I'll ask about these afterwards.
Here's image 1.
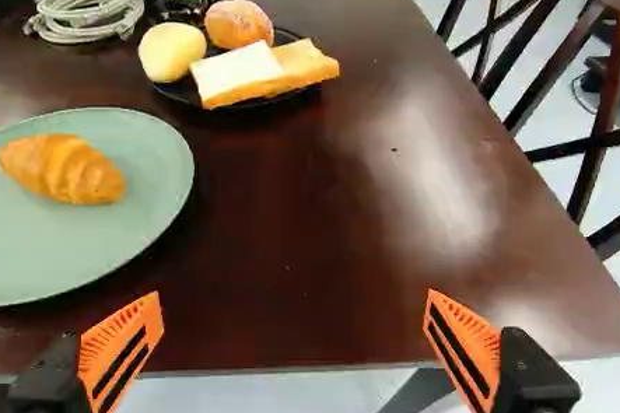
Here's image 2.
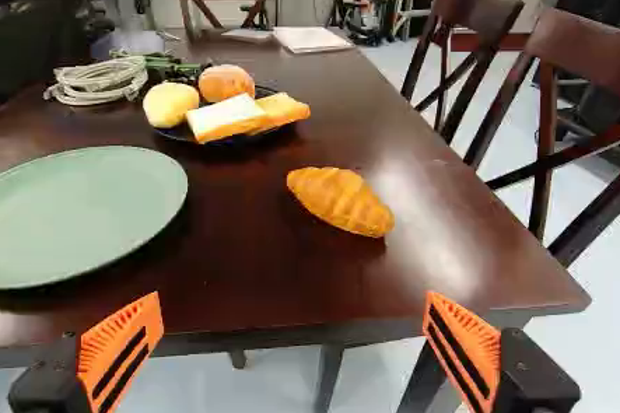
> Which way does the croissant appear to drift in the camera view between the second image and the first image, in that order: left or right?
left
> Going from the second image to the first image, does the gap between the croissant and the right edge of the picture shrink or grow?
grow
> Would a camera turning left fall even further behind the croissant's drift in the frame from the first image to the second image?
yes
